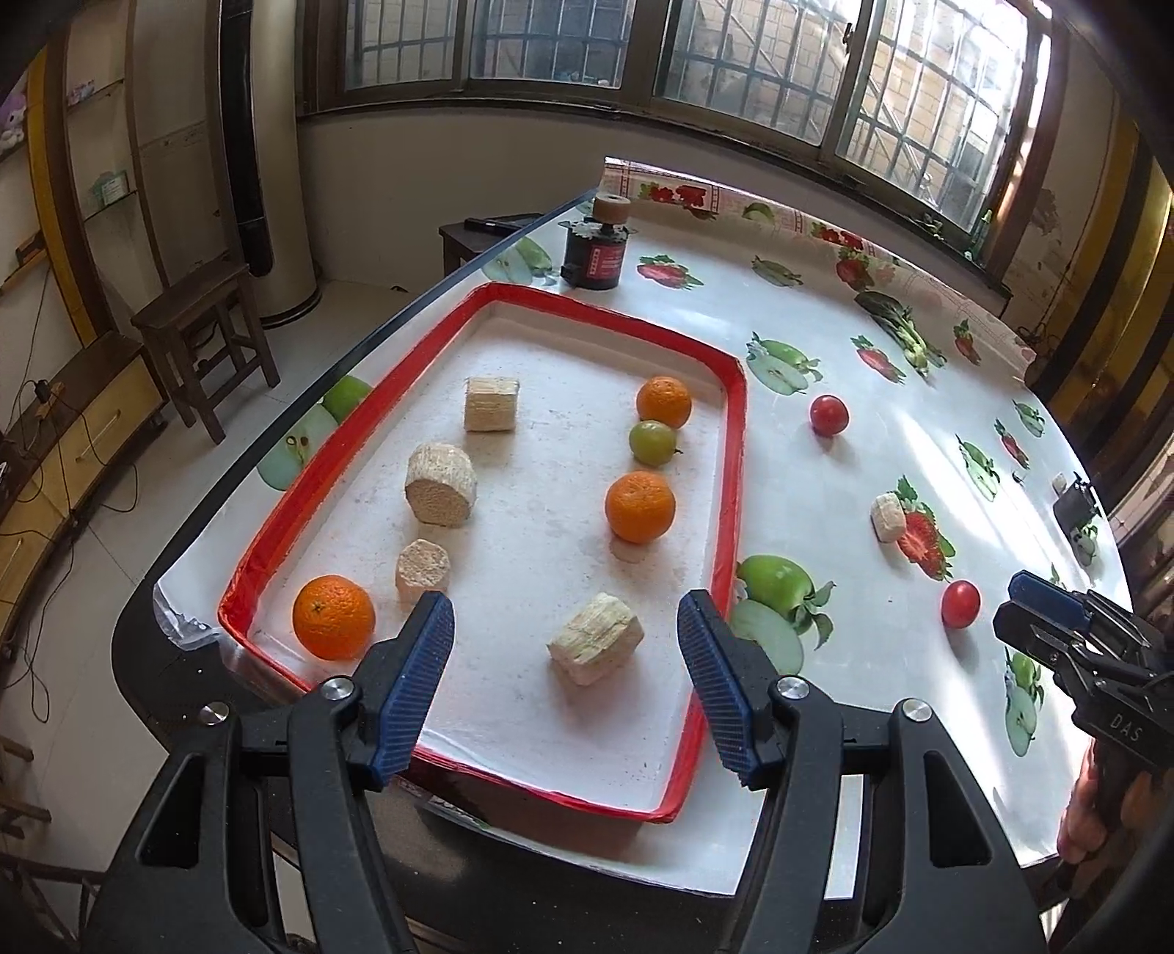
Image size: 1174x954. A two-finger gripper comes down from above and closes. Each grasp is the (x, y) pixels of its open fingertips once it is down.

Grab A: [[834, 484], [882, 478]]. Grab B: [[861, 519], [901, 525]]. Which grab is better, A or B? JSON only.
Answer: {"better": "B", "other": "misses"}

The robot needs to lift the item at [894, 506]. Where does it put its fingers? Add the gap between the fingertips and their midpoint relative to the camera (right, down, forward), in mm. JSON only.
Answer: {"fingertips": [[859, 536], [908, 528]], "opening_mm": 60, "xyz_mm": [222, 35, 254]}

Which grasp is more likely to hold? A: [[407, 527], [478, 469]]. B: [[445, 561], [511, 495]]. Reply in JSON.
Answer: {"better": "A", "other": "slips"}

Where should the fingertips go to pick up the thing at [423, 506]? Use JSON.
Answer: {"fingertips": [[392, 494], [499, 499]]}

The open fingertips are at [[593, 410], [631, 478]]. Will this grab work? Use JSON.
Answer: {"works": false, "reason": "slips"}

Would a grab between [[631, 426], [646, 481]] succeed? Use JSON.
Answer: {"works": true}

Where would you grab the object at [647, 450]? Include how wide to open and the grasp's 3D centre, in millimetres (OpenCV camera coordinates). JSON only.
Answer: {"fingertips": [[630, 420], [669, 489]], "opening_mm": 56, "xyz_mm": [50, -17, 266]}

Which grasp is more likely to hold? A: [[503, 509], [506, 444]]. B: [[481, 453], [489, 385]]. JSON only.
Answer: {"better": "B", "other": "misses"}

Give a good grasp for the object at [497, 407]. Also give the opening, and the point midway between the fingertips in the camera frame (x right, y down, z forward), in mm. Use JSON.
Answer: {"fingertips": [[451, 418], [533, 425]], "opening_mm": 49, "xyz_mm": [-43, -35, 263]}

